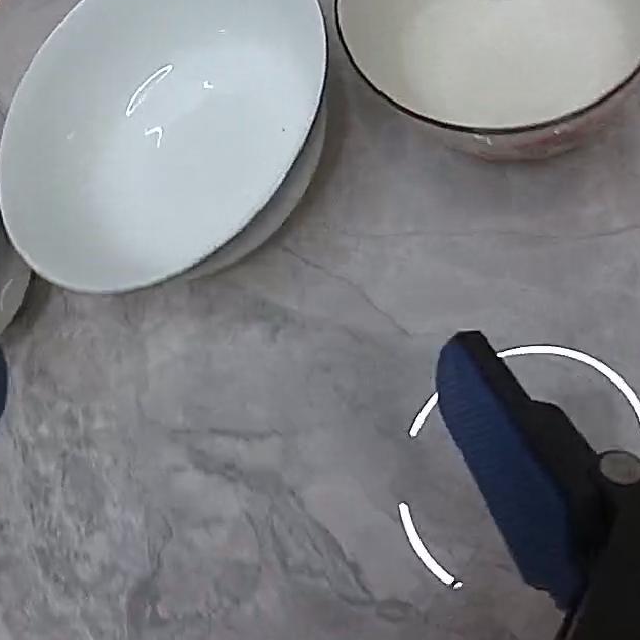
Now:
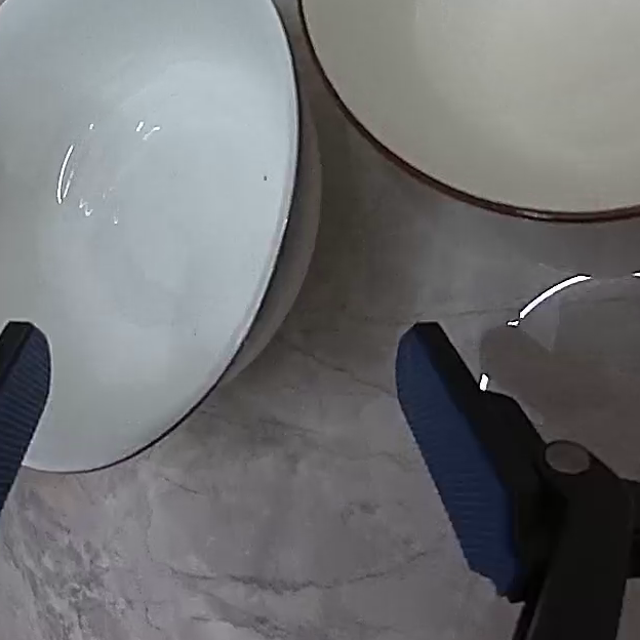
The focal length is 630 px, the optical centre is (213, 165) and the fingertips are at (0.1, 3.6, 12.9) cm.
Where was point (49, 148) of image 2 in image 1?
[121, 91]
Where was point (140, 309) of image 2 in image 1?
[173, 213]
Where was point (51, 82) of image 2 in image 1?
[125, 47]
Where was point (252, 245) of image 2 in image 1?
[264, 176]
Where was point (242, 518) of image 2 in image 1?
[226, 380]
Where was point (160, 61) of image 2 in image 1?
[218, 41]
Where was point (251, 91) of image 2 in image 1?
[286, 70]
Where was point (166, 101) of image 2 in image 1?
[217, 70]
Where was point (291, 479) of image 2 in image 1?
[270, 347]
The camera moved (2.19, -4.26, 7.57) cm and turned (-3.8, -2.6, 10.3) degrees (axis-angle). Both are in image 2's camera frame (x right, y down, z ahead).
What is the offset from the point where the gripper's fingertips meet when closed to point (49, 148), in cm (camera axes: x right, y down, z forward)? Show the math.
Match in image 1: (121, 91)
Lens distortion: small
Without the rotation = (121, 91) rotated by (3.8, 2.6, -10.3) degrees = (134, 64)
Parallax in x = 134 - 49 = 85 px
Pixels from centre = 134 - 213 = -79 px
Depth = (focal length · move right - pixels from centre · move ahead) / parallax = (630 · 2.19 - (-79) · 7.57) / 85 = (1379.7 - (-598.03)) / 85 = 1977.73 / 85 = 23.3 cm
Right of the camera ≈ -6.2 cm
Down from the camera ≈ -0.7 cm
Offset = (right, down, depth) - fingertips = (-6.2, -0.7, 23.3) - (0.1, 3.6, 12.9) = (-6.3, -4.3, 10.4) cm
Between the fingers? no
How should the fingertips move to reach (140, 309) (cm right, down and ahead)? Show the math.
Match in image 1: (173, 213)
Lens distortion: small
Without the rotation = (173, 213) rotated by (3.8, 2.6, -10.3) degrees = (207, 175)
Parallax in y = 175 - 309 = -134 px
Pixels from centre = 175 - 165 = 10 px
Depth = (focal length · move down - pixels from centre · move ahead) / parallax = (630 · (-4.26) - 10 · 7.57) / (-134) = (-2683.8 - 75.7) / (-134) = -2759.5 / (-134) = 20.6 cm
Right of the camera = (x - centre x) · depth / focal length = (140 - 213) · 20.6 / 630 = -2.4 cm
Down from the camera = (y - centre y) · depth / focal length = (309 - 165) · 20.6 / 630 = 4.7 cm
Offset = (right, down, depth) - fingertips = (-2.4, 4.7, 20.6) - (0.1, 3.6, 12.9) = (-2.5, 1.1, 7.7) cm
Between the fingers? no
